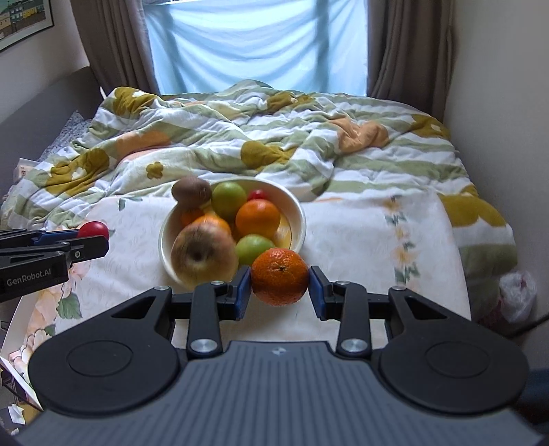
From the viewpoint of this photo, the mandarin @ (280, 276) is 5 inches away.
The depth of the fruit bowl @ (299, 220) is 13 inches.
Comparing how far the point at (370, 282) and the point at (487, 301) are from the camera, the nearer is the point at (370, 282).
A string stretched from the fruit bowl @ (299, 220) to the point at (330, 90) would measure 51 inches.
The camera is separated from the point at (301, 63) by 50 inches.
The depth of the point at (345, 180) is 28 inches.
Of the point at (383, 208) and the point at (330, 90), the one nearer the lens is the point at (383, 208).
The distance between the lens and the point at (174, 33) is 46 inches.
